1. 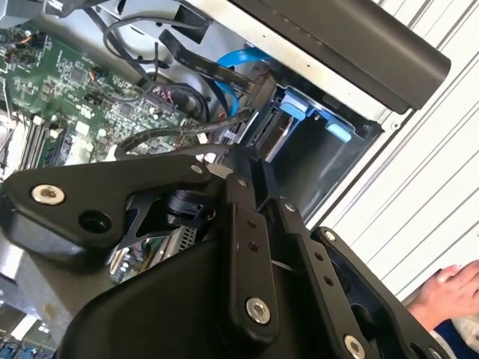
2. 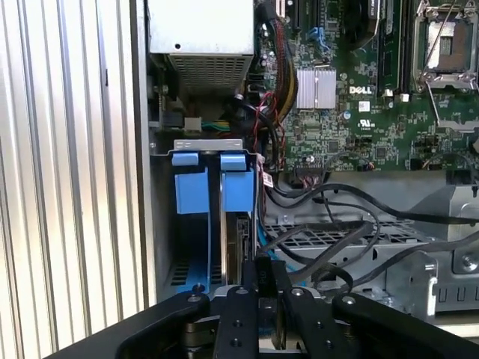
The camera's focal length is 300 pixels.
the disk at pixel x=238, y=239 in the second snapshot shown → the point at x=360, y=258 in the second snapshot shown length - 13.5cm
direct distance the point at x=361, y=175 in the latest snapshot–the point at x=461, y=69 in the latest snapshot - 16.4cm
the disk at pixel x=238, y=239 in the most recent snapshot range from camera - 20.4cm
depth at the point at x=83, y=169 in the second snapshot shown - 33.2cm
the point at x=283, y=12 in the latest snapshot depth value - 30.5cm
